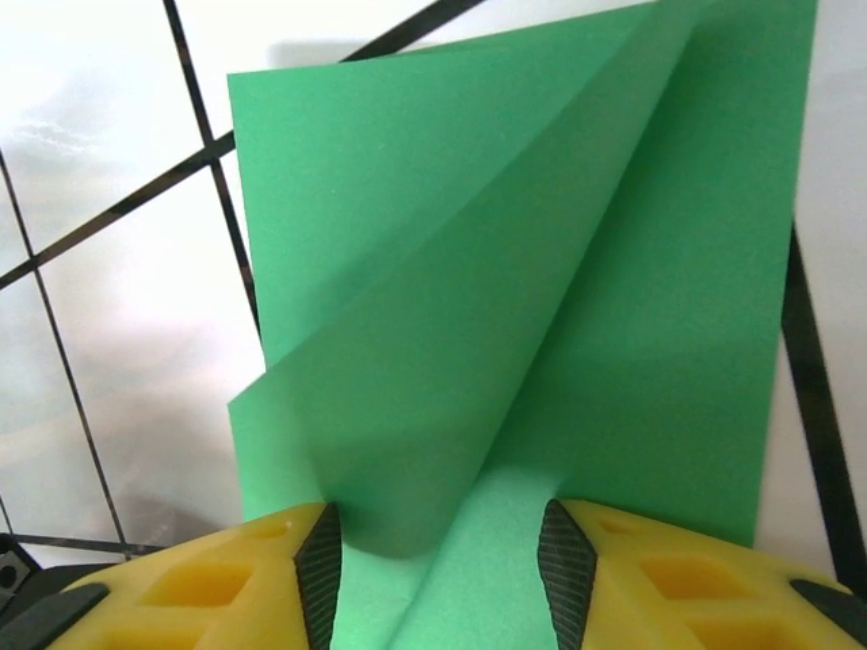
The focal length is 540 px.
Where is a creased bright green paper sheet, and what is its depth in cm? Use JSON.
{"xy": [519, 233], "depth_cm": 8.2}
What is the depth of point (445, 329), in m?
0.09
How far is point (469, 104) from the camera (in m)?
0.08
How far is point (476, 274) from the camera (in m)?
0.09
